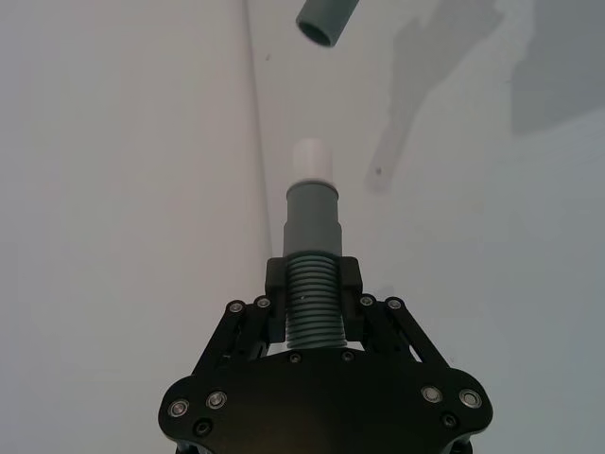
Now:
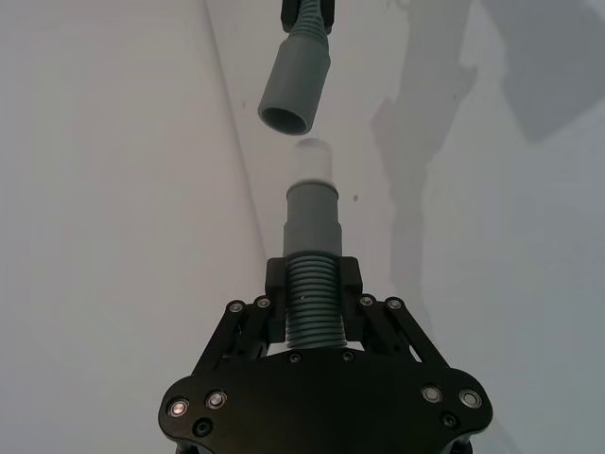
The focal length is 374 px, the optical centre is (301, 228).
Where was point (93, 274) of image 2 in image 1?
[96, 210]
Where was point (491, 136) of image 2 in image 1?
[548, 129]
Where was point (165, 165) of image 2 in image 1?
[182, 111]
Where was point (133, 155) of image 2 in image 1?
[151, 94]
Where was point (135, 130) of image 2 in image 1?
[155, 68]
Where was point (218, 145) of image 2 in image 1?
[240, 98]
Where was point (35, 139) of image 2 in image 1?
[49, 57]
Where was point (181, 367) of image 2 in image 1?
[176, 319]
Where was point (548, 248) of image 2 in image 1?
[593, 251]
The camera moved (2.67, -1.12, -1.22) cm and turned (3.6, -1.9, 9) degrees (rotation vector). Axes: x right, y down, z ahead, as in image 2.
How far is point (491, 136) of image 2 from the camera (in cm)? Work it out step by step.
Match in image 1: (548, 129)
Lens distortion: small
With the camera's turn undone = (548, 129) rotated by (-3.6, 1.9, -9) degrees = (545, 114)
Shift in x = 545 − 491 = 54 px
Pixels from centre = 545 − 301 = 244 px
Depth = (focal length × move right − pixels from centre × move ahead) / shift = (374 × 2.67 − 244 × (-1.22)) / 54 = (998.58 − (-297.68)) / 54 = 1296.26 / 54 = 24.0 cm
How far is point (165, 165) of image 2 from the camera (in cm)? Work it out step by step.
Match in image 1: (182, 111)
Lens distortion: small
With the camera's turn undone = (182, 111) rotated by (-3.6, 1.9, -9) degrees = (183, 156)
Shift in x = 183 − 165 = 18 px
Pixels from centre = 183 − 301 = -118 px
Depth = (focal length × move right − pixels from centre × move ahead) / shift = (374 × 2.67 − (-118) × (-1.22)) / 18 = (998.58 − 143.96) / 18 = 854.62 / 18 = 47.5 cm
